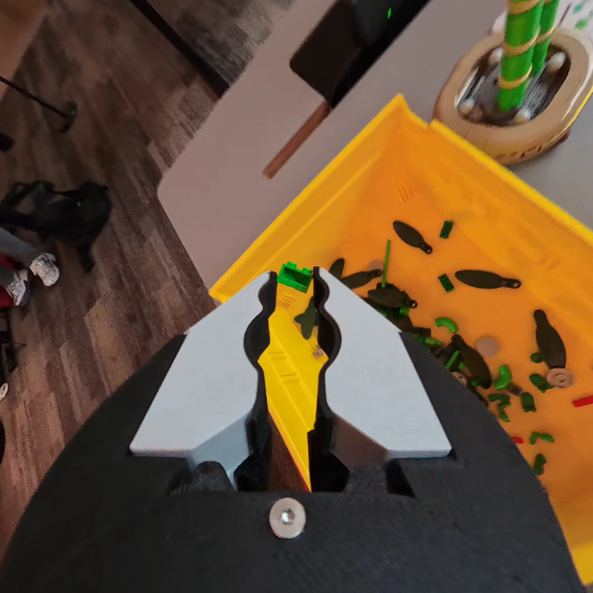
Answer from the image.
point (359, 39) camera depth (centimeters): 34.4
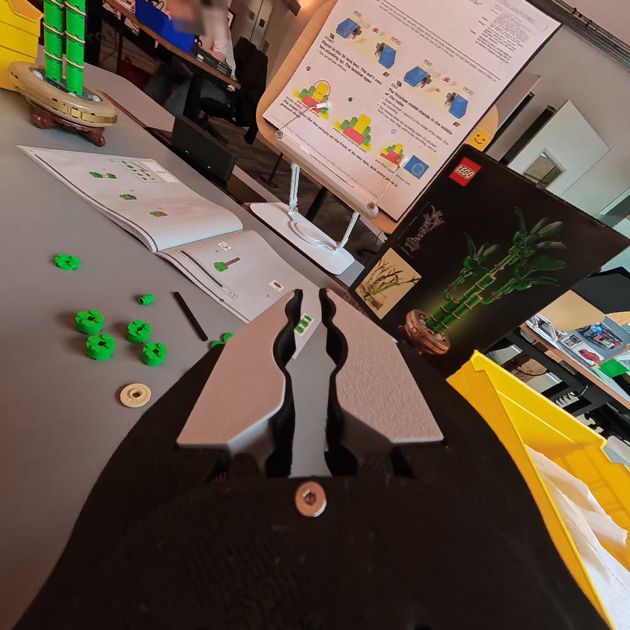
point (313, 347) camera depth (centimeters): 32.4
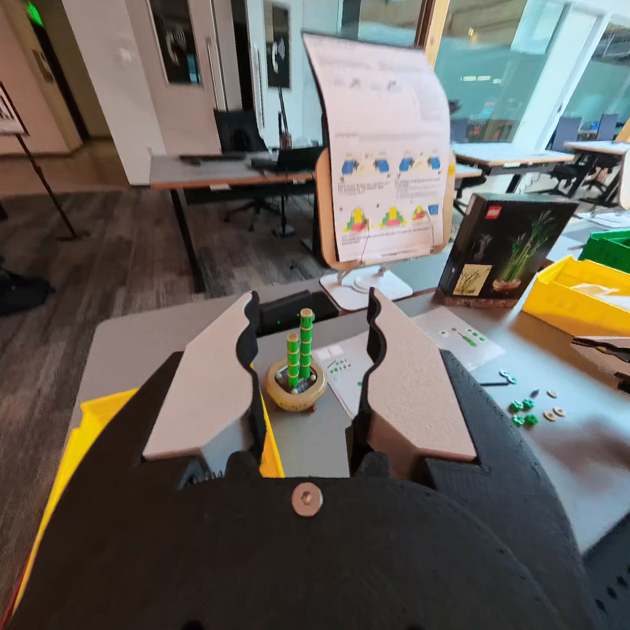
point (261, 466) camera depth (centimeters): 37.1
